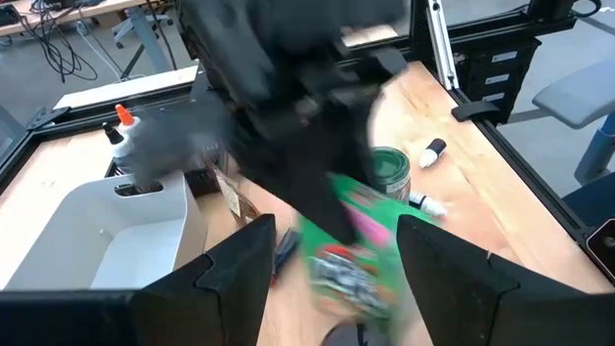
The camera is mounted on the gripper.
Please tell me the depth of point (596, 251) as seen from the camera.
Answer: around 27.2 cm
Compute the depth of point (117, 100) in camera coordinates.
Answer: around 63.5 cm
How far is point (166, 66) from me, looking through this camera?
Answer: around 222.6 cm
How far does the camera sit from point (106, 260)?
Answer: around 36.8 cm
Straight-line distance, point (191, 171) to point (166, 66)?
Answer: around 215.5 cm
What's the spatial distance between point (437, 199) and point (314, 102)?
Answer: around 25.0 cm
